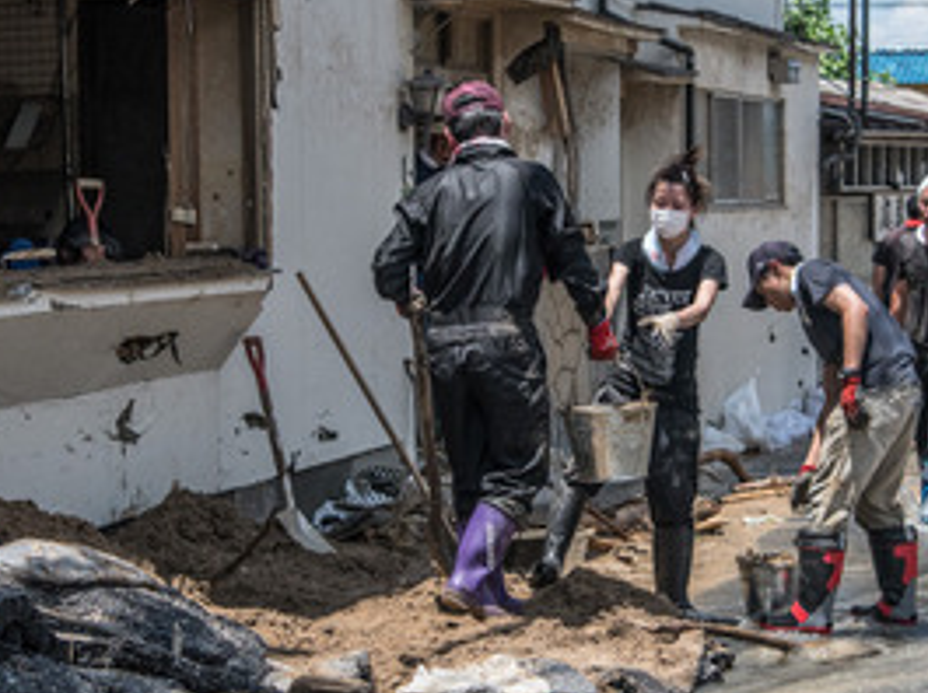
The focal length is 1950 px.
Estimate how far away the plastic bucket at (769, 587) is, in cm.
794.5
